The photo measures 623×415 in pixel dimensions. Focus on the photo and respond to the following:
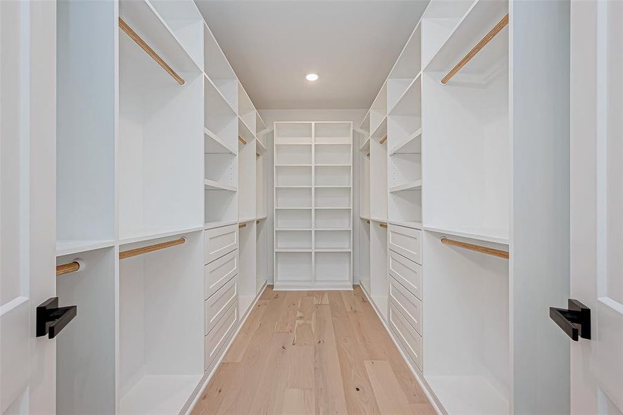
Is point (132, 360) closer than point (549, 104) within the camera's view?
No

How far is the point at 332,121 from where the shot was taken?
5020 mm

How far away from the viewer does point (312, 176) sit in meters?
4.57

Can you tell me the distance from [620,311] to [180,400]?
6.18 feet

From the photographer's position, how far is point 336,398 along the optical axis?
195cm

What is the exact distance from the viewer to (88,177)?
124cm

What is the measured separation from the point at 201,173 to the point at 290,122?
280cm

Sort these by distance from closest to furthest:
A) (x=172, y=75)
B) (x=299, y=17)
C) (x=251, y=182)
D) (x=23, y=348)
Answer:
(x=23, y=348)
(x=172, y=75)
(x=299, y=17)
(x=251, y=182)

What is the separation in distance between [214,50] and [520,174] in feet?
6.78

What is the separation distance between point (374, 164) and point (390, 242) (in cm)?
123

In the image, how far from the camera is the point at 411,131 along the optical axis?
3.05 m

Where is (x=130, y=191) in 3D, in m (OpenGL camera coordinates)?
(-0.99, 0.09, -2.00)

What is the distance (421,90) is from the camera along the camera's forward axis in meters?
2.23

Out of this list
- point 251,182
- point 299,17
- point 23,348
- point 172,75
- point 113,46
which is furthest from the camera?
point 251,182

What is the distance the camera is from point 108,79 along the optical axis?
1.23 m

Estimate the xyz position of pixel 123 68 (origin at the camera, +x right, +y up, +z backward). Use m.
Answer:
(-1.01, 0.75, -1.96)

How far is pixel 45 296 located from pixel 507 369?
6.83 feet

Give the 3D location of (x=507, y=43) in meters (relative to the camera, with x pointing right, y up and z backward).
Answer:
(0.96, 0.80, -1.79)

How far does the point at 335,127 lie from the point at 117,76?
12.6 feet

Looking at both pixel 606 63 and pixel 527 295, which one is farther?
pixel 527 295

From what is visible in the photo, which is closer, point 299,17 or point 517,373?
point 517,373

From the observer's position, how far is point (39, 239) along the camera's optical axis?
2.06 ft

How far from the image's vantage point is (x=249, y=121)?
150 inches
